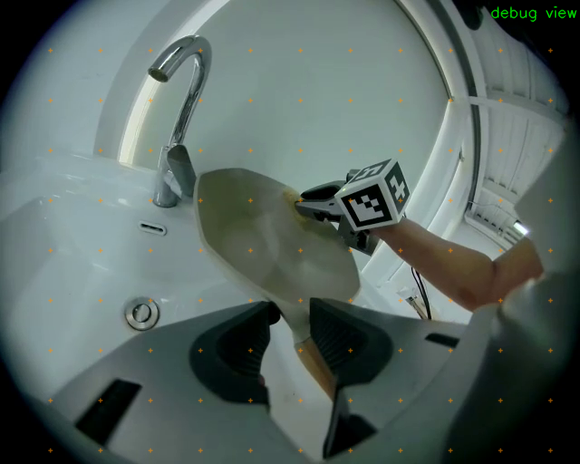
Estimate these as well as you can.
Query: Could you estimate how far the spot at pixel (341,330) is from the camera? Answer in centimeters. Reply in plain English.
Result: 6cm or so.
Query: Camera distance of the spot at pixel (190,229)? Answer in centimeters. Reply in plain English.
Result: 23cm from the camera.
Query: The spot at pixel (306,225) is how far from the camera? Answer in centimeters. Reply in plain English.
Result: It's 31cm away.
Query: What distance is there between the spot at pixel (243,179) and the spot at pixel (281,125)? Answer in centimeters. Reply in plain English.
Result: Just about 27cm.
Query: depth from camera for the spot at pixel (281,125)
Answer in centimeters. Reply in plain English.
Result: It's 38cm away.
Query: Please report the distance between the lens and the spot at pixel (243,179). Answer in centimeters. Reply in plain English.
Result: 26cm, roughly.
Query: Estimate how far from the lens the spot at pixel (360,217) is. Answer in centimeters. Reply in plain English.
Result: It's 17cm away.
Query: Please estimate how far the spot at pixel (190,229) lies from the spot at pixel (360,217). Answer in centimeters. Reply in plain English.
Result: Best guess: 29cm.
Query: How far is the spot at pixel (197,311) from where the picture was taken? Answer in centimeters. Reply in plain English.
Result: Somewhere near 21cm.
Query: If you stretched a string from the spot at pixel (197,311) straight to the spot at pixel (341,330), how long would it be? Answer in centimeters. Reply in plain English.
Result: About 26cm.
